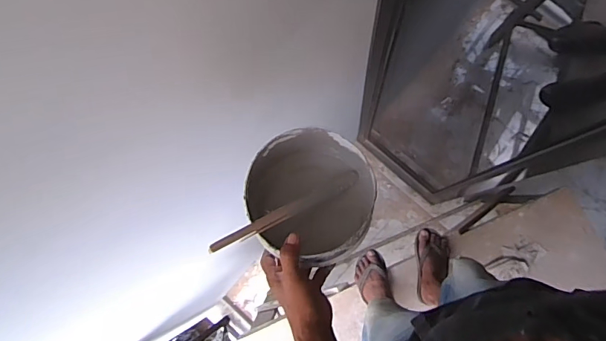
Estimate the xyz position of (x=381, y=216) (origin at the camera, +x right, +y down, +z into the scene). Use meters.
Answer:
(0.430, 0.252, 2.439)

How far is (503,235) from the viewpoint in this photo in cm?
143.4

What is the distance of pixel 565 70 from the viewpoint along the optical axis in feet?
4.850

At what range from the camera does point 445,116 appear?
246.2 centimetres

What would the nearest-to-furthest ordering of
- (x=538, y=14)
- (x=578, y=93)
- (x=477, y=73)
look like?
(x=578, y=93) → (x=538, y=14) → (x=477, y=73)

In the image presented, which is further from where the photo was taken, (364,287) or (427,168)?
(427,168)

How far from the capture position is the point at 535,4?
206.4 centimetres

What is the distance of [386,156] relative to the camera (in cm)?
242.6

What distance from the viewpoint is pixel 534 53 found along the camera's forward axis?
2.327 metres

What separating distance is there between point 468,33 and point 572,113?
1.179m

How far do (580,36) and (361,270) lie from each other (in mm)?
1010

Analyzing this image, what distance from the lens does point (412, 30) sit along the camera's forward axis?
2.271 m

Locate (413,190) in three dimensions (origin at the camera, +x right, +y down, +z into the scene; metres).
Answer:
(0.598, 0.109, 2.411)

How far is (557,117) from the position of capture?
4.633ft

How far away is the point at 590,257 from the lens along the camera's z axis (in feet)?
4.545

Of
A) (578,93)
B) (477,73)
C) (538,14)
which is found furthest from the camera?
(477,73)

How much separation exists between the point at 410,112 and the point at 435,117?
145 millimetres

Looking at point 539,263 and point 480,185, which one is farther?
point 480,185

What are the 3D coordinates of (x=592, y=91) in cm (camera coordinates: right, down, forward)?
(84.7, -23.2, 130.1)

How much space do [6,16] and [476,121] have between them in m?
2.396

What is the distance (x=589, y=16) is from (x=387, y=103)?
1093 mm

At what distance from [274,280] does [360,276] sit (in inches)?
35.31

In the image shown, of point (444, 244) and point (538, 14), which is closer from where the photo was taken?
point (444, 244)
